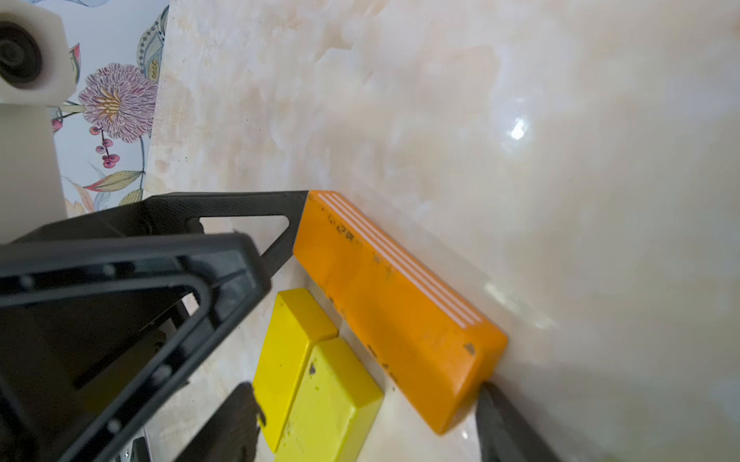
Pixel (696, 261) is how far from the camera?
6.7 cm
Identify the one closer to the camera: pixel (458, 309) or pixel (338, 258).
Pixel (458, 309)
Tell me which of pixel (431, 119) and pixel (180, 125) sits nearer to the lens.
Pixel (431, 119)
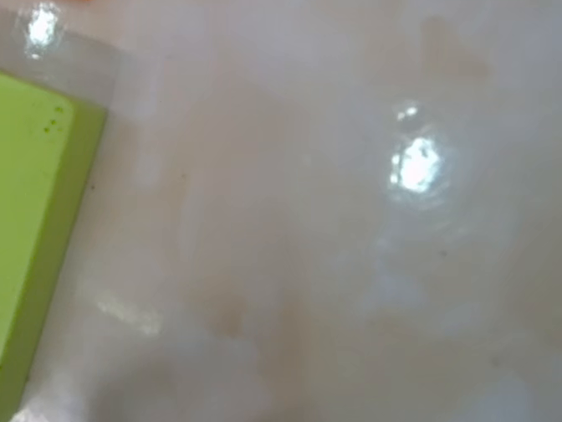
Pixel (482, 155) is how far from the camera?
9.9 cm
